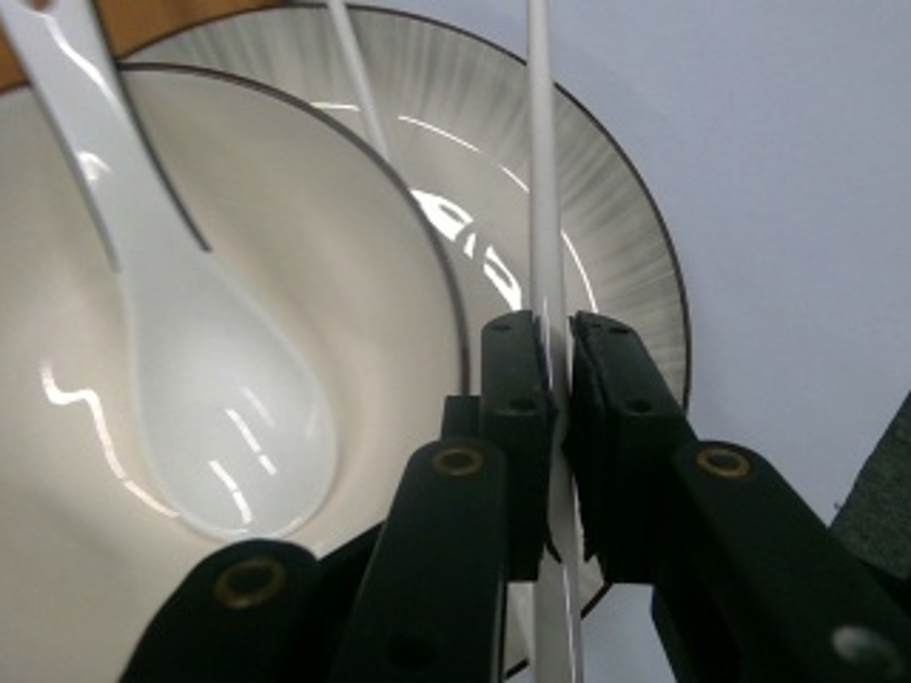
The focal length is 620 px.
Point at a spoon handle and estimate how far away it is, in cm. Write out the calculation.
Location: (55, 35)
Opposite edges: (64, 140), (128, 109)
Size in pixels = sqrt((128 - 64)^2 + (140 - 109)^2) = 71 px
Real size: about 1.3 cm
Depth = focal length * real size / size in pixels = 620 * 1.3 / 71 = 11.4 cm
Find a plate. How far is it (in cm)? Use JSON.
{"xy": [49, 550], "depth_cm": 13.3}
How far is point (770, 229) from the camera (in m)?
0.206
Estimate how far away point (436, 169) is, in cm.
18.3
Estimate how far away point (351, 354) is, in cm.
15.6
